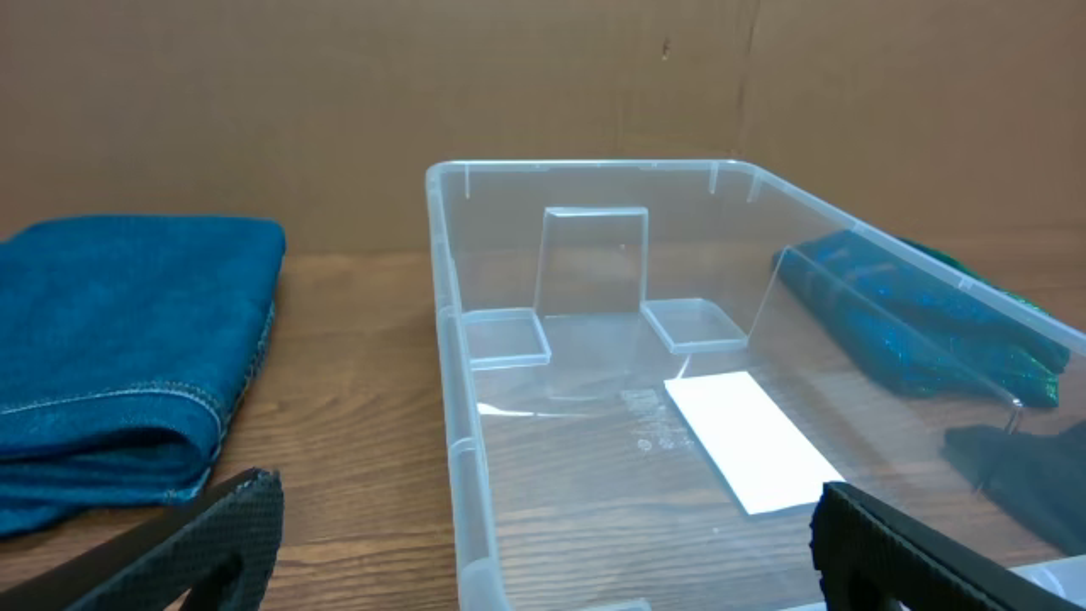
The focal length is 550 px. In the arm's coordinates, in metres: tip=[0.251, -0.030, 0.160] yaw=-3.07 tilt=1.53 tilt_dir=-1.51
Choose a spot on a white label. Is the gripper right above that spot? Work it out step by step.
White label: at (774, 469)
Where the gripper would land: below the image
Error right in the image ≈ 0.154 m
Error up in the image ≈ 0.183 m
Image right, in the arm's axes = (cos(yaw), sin(yaw)) = (cos(-3.07), sin(-3.07)) = (-0.997, -0.072)
Image up, in the arm's axes = (-sin(yaw), cos(yaw)) = (0.072, -0.997)
Move = error right × image right + error up × image up = 0.154 × (-0.997, -0.072) + 0.183 × (0.072, -0.997) = (-0.140, -0.194) m
Goal = tip + move = (0.251, -0.030) + (-0.140, -0.194) = (0.111, -0.224) m
Length of the move = √((-0.140)² + (-0.194)²) = 0.239 m
Lined up (within 0.02 m)? 0.239 ≥ 0.02, so no
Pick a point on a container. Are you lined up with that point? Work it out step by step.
Container: at (635, 274)
Where the gripper would land: below the image
Error right in the image ≈ 0.088 m
Error up in the image ≈ 0.374 m
Image right, in the arm's axes = (cos(yaw), sin(yaw)) = (cos(-3.07), sin(-3.07)) = (-0.997, -0.072)
Image up, in the arm's axes = (-sin(yaw), cos(yaw)) = (0.072, -0.997)
Move = error right × image right + error up × image up = 0.088 × (-0.997, -0.072) + 0.374 × (0.072, -0.997) = (-0.061, -0.379) m
Goal = tip + move = (0.251, -0.030) + (-0.061, -0.379) = (0.190, -0.409) m
Length of the move = √((-0.061)² + (-0.379)²) = 0.384 m
Lined up (within 0.02 m)? 0.384 ≥ 0.02, so no
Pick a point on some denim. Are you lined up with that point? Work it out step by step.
Denim: at (138, 294)
Where the gripper would land: below the image
Error right in the image ≈ -0.279 m
Error up in the image ≈ 0.275 m
Image right, in the arm's axes = (cos(yaw), sin(yaw)) = (cos(-3.07), sin(-3.07)) = (-0.997, -0.072)
Image up, in the arm's axes = (-sin(yaw), cos(yaw)) = (0.072, -0.997)
Move = error right × image right + error up × image up = -0.279 × (-0.997, -0.072) + 0.275 × (0.072, -0.997) = (0.298, -0.254) m
Goal = tip + move = (0.251, -0.030) + (0.298, -0.254) = (0.549, -0.284) m
Length of the move = √(0.298² + (-0.254)²) = 0.392 m
Lined up (within 0.02 m)? 0.392 ≥ 0.02, so no
